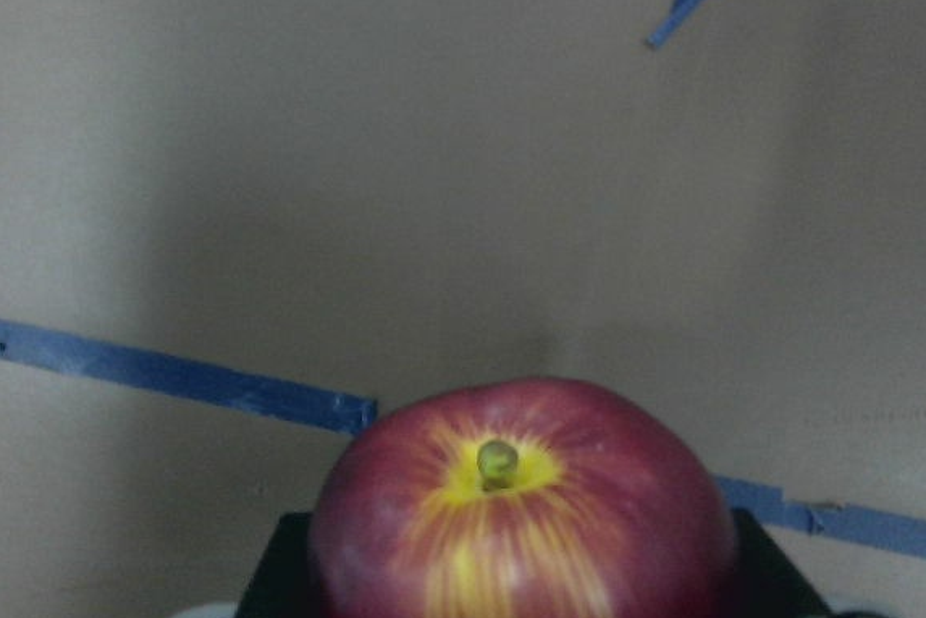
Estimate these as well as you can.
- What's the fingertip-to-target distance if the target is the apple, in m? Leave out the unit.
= 0.054
